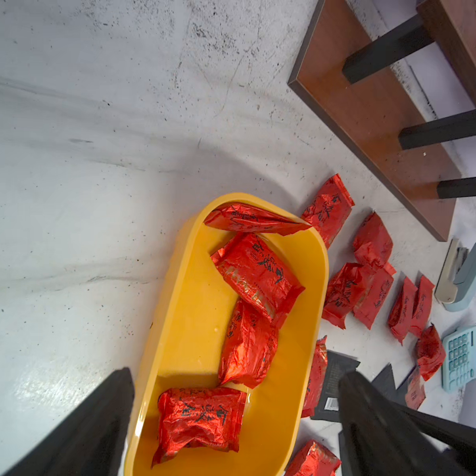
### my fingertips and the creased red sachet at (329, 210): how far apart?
About 29.0 centimetres

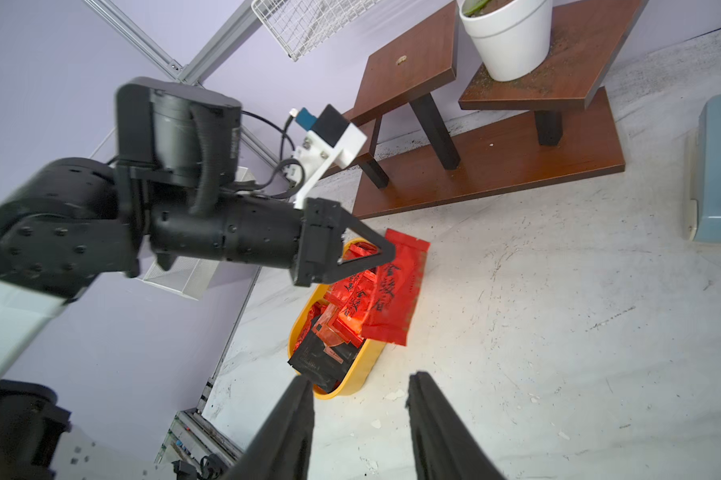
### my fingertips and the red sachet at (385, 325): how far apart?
About 18.8 centimetres

